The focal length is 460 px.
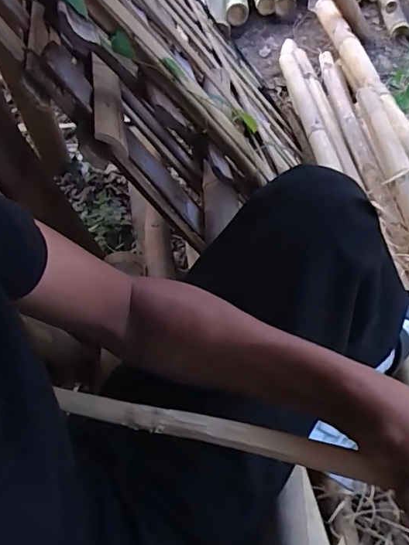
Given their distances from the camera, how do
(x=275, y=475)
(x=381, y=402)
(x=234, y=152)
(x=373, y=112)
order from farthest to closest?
(x=373, y=112) → (x=234, y=152) → (x=275, y=475) → (x=381, y=402)

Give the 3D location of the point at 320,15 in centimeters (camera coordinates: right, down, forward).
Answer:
(43.6, -96.8, 168.5)

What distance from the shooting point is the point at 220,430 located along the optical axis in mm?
345

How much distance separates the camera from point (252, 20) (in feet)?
5.554

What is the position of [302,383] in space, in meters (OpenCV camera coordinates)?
(0.067, 0.077, 0.316)

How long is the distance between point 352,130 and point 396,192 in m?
0.291

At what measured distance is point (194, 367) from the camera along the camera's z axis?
36.0cm

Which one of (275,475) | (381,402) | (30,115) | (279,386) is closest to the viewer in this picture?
(381,402)

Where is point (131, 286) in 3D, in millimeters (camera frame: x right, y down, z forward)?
(-61, 11, 377)

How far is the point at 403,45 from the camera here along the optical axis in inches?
62.29

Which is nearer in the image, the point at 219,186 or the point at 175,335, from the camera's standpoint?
the point at 175,335

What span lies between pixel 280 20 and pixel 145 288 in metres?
1.681

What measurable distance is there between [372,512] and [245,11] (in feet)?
5.464

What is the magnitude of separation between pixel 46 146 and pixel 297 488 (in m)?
1.197

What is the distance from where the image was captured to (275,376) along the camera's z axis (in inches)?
12.87

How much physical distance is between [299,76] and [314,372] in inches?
45.83

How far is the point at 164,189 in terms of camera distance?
0.627 m

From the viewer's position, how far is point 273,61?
167.3 cm

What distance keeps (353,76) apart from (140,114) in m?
1.081

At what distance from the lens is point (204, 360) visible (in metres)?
0.354

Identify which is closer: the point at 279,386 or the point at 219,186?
the point at 279,386

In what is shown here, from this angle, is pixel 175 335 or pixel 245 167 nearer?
pixel 175 335

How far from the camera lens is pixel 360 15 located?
164.5cm
